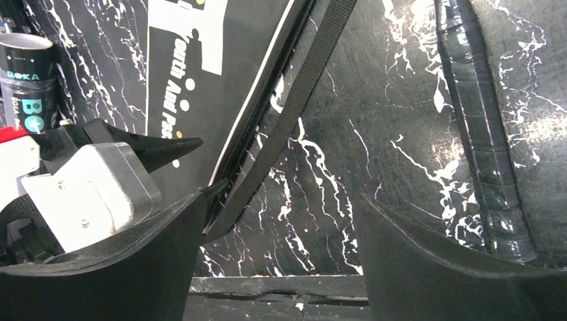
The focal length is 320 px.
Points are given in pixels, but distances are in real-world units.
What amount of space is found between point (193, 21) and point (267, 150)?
145 millimetres

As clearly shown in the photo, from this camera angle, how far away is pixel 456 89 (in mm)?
225

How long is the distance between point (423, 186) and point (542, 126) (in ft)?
0.286

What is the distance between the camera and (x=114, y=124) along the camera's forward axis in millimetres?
458

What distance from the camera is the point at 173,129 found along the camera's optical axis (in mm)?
377

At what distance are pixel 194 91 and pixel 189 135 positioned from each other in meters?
0.051

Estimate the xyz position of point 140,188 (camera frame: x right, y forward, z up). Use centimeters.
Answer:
(-7.3, 16.3, -1.4)

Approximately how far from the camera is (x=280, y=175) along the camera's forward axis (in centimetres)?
33.0

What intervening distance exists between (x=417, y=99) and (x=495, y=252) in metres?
0.130

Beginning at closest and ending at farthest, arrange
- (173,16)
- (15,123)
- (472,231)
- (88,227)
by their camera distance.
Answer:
(88,227) < (472,231) < (173,16) < (15,123)

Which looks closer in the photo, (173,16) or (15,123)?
(173,16)

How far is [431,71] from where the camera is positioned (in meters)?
0.231

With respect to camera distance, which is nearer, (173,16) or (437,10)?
(437,10)

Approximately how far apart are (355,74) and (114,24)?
0.317 meters

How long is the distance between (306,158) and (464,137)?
5.28 inches

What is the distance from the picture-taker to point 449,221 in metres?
0.256

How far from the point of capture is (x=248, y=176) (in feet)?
1.156

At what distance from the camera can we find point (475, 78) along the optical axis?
217mm

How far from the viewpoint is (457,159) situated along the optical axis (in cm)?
24.0

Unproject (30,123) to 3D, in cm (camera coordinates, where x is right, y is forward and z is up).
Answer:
(-39.1, 48.9, 5.8)

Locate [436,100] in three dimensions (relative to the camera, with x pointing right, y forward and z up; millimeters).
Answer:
(112, 235, 44)

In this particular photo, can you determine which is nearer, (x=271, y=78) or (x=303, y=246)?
(x=271, y=78)

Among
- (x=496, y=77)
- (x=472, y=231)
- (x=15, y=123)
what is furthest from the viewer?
(x=15, y=123)
